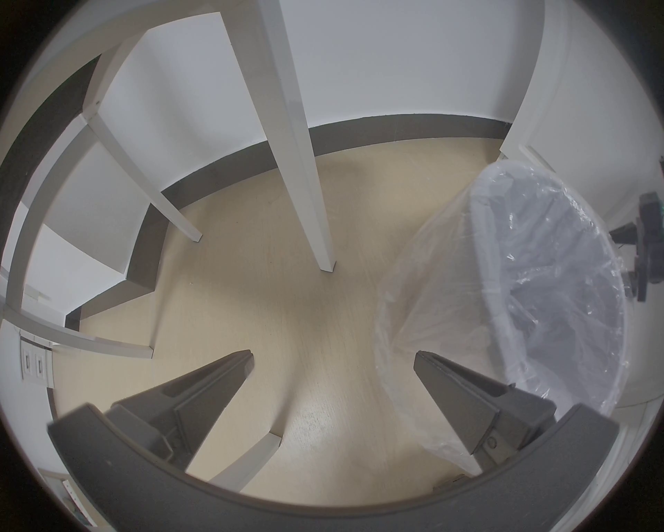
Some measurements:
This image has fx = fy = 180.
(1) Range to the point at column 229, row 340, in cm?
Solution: 29.9 centimetres
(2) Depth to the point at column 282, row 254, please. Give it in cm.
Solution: 36.4 centimetres
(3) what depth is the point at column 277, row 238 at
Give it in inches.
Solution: 15.0 inches
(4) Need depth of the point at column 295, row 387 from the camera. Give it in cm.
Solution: 25.7 centimetres
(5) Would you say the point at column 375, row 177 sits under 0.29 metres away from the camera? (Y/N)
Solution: N
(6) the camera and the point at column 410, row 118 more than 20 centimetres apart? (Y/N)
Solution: Y
